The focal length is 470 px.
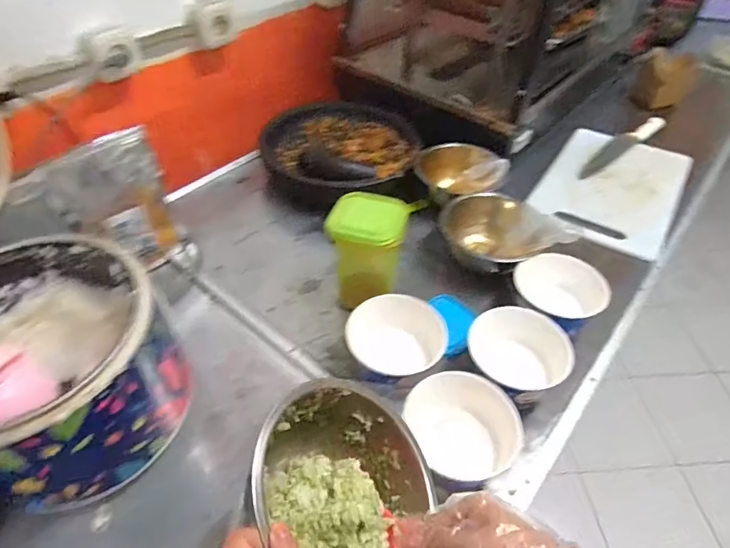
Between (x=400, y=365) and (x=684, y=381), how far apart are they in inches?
52.72

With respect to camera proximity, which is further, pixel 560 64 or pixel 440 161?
pixel 560 64

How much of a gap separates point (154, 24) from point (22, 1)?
0.715 ft

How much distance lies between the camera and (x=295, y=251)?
801 millimetres

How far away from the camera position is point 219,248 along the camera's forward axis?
0.81 meters

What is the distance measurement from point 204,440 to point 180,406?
2.32 inches

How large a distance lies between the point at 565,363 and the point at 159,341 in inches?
19.95

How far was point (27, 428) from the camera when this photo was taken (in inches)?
16.13

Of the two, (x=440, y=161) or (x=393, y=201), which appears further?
(x=440, y=161)

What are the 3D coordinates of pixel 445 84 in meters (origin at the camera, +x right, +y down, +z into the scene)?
(0.171, -0.398, 0.987)

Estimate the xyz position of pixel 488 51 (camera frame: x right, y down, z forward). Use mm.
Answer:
(236, -424, 895)

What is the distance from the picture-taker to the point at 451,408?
1.984 ft

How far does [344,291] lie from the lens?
0.70 m

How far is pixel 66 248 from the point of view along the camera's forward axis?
543 mm

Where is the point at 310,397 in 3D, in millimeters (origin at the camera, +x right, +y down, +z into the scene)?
(-45, 103, 391)

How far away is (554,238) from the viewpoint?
70.9cm

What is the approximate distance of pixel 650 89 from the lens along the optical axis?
4.055 ft

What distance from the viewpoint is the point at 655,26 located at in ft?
4.67

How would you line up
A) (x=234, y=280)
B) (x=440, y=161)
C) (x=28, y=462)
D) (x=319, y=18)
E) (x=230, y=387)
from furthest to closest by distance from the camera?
(x=319, y=18) → (x=440, y=161) → (x=234, y=280) → (x=230, y=387) → (x=28, y=462)

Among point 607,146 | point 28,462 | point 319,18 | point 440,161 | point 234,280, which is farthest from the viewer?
point 319,18

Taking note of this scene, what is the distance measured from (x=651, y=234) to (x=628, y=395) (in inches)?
31.02

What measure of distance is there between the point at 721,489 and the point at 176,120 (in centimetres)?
180.8

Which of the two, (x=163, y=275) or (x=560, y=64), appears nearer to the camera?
(x=163, y=275)
